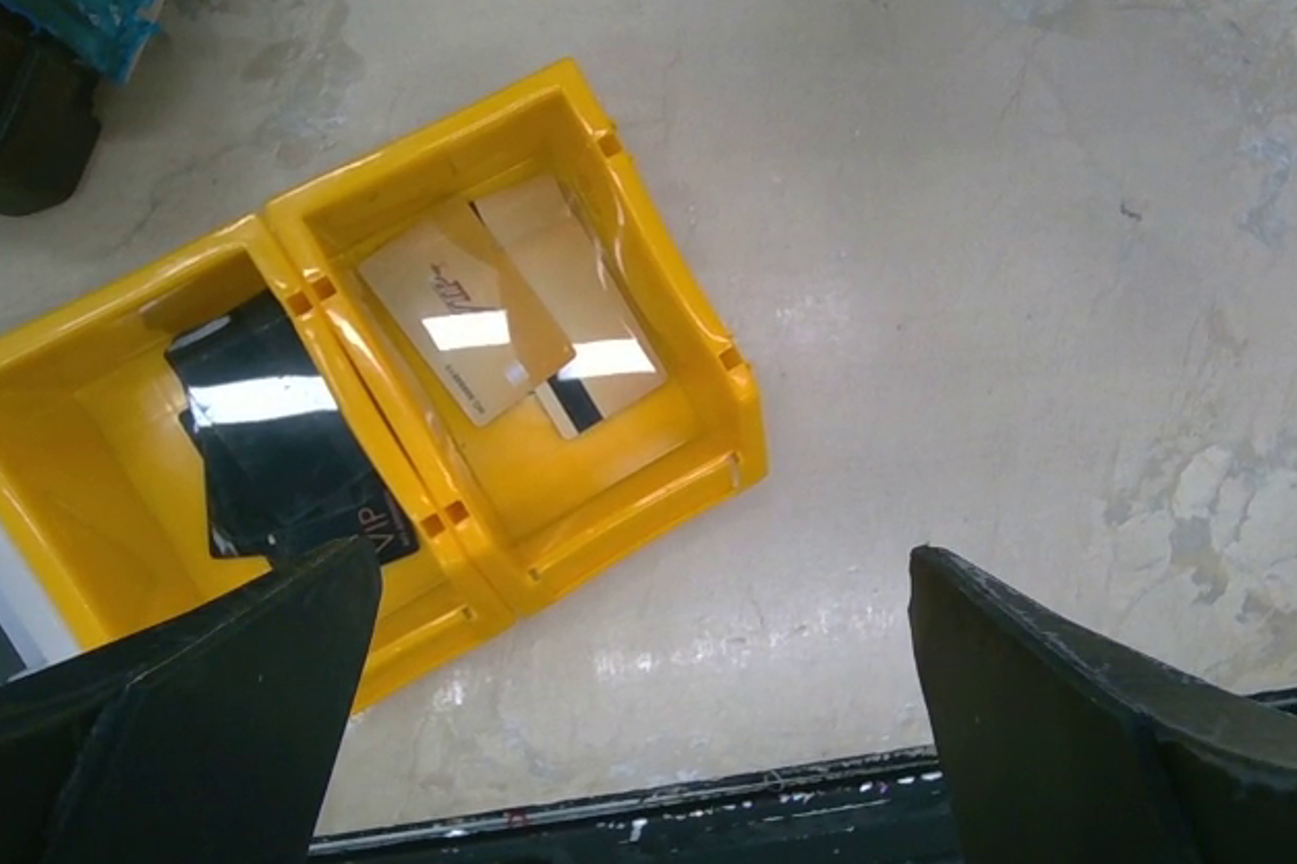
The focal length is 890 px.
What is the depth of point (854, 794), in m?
0.42
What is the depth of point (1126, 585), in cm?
45.2
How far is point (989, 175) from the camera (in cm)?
43.0
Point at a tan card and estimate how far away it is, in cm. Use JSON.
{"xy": [444, 280], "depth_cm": 37.7}
